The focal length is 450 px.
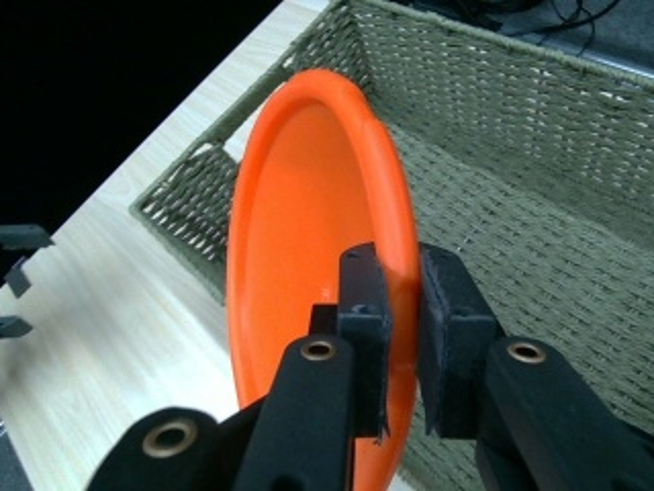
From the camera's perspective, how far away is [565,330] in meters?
0.31

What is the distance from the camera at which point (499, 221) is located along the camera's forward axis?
0.36 m

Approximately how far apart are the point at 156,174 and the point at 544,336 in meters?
0.46

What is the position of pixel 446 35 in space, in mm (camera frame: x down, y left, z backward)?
(-158, -91, -330)

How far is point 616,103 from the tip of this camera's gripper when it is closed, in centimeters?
25.0

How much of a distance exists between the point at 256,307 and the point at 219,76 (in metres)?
0.47

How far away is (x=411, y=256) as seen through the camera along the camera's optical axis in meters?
0.09

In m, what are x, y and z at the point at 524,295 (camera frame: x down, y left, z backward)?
(0.038, -0.150, -0.330)

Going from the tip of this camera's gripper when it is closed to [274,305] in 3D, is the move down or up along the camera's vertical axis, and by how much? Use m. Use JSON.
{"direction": "down", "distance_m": 0.020}

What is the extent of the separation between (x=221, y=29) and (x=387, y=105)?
0.40m

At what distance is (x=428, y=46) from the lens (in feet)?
1.16

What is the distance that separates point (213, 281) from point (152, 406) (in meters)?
0.18

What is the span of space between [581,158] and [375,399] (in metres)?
0.33

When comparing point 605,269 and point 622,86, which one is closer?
point 622,86

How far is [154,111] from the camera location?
76.1 centimetres

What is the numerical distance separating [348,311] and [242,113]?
13.00 inches

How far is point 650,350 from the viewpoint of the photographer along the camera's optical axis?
0.28 meters

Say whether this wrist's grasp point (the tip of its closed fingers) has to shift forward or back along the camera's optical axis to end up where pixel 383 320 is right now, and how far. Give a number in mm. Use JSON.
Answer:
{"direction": "back", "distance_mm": 40}

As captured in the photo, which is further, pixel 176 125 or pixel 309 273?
pixel 176 125

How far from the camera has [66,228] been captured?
1.858ft

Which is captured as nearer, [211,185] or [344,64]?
[211,185]

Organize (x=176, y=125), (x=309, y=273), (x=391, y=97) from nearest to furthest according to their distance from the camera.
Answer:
(x=309, y=273) → (x=391, y=97) → (x=176, y=125)

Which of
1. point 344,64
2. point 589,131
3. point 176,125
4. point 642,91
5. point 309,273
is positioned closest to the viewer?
point 309,273

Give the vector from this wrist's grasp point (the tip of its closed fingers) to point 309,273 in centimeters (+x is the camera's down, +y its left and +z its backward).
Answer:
(0.5, 2.2, -6.8)

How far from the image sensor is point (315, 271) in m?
0.18

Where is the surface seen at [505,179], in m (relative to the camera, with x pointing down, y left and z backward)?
(-0.057, -0.155, -0.375)

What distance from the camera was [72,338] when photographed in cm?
48.1
